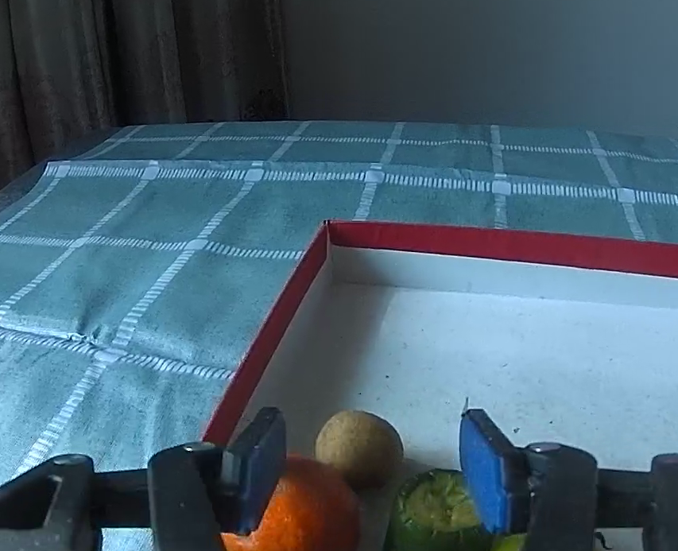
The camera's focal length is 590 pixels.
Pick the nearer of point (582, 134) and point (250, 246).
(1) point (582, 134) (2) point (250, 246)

2

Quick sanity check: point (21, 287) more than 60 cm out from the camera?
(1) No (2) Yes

1

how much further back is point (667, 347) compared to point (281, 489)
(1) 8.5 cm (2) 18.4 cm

1

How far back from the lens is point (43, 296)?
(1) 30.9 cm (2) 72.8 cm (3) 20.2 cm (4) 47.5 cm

1

